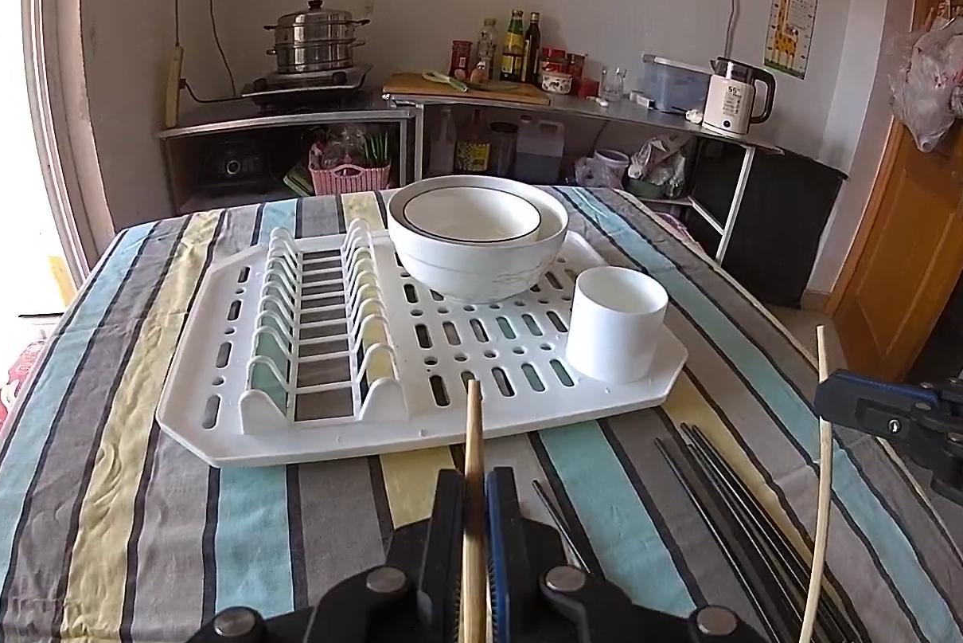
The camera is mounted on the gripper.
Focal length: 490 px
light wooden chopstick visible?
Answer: Yes.
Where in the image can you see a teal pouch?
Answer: I'd need a view that shows the teal pouch, and this one doesn't.
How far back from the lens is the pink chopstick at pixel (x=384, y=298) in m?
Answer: I don't see a pink chopstick.
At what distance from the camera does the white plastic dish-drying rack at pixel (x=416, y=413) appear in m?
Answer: Approximately 0.312 meters.
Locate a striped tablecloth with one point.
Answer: (x=106, y=525)
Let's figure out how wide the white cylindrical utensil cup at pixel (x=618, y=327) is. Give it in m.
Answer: 0.064 meters wide.
